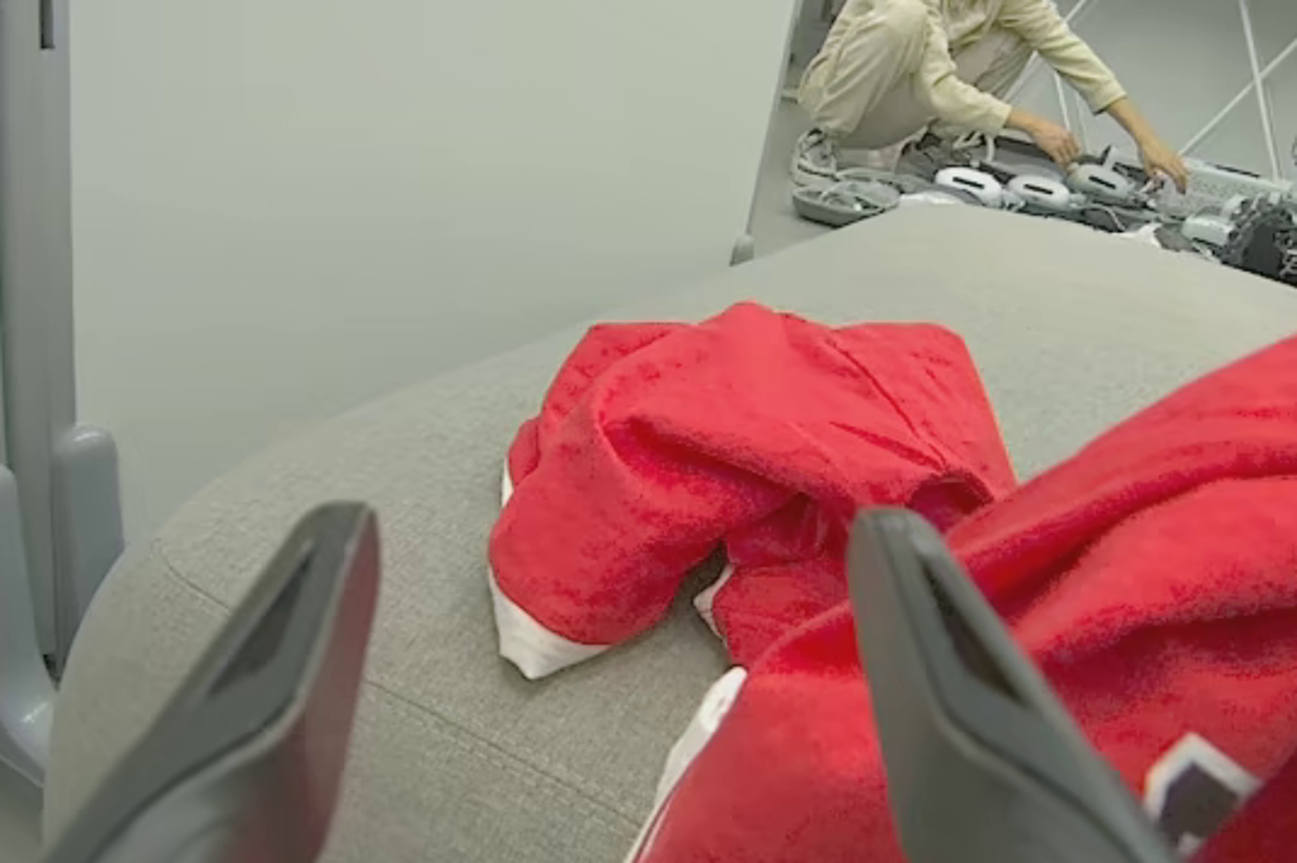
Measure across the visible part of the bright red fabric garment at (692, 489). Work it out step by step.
Real size ≈ 17.0 cm
Endpoints: (498, 520), (1001, 442)
Size in the image = √((1001 - 498)² + (520 - 442)²) = 509 px
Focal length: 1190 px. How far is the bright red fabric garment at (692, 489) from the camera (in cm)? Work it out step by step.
Depth = focal length × real size / size in the image = 1190 × 17.0 / 509 = 39.7 cm
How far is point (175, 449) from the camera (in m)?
0.809
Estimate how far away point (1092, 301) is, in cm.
85.2
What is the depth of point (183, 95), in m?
0.712
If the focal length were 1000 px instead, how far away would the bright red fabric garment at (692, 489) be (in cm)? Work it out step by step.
Depth = focal length × real size / size in the image = 1000 × 17.0 / 509 = 33.4 cm
